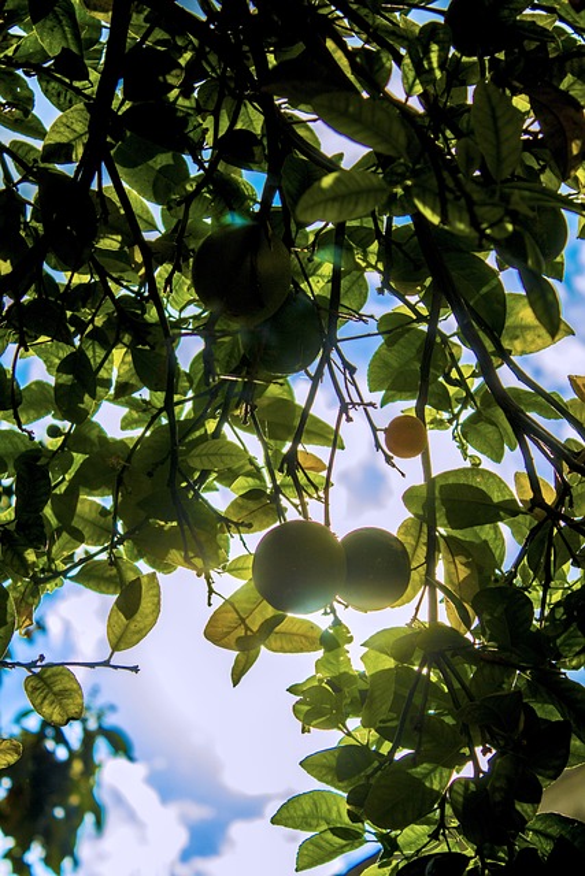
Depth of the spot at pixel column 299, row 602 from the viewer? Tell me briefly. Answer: Roughly 38.4 in from the viewpoint.
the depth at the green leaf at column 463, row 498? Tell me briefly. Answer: Its depth is about 37.8 in.
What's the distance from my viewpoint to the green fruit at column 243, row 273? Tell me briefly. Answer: It's about 38.2 in away.
